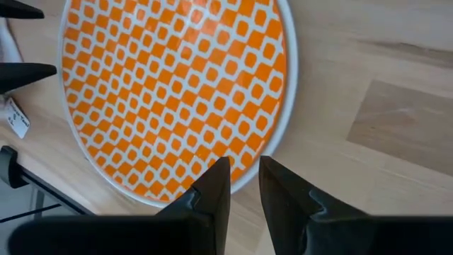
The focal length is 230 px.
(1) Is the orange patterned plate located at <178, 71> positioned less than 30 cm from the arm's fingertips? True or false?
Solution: True
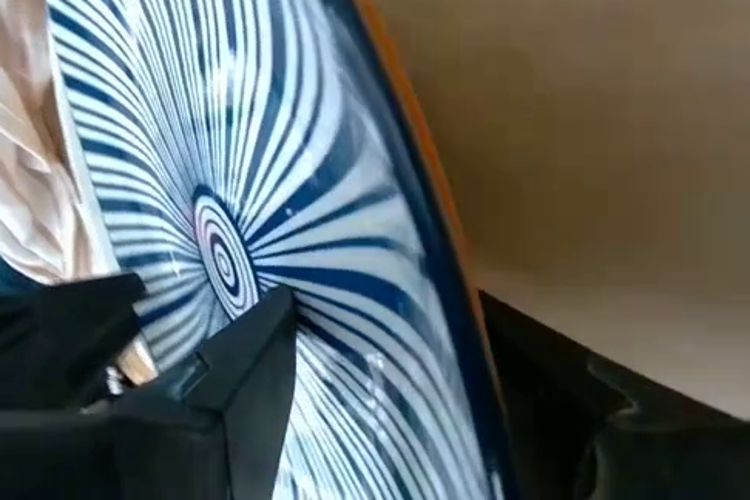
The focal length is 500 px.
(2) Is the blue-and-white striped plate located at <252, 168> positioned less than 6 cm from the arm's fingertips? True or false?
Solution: True
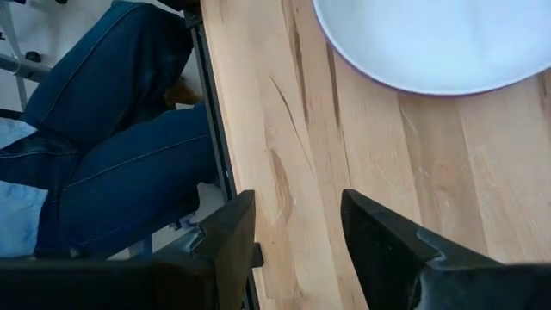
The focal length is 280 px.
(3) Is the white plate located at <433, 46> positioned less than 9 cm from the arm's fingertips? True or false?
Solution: False
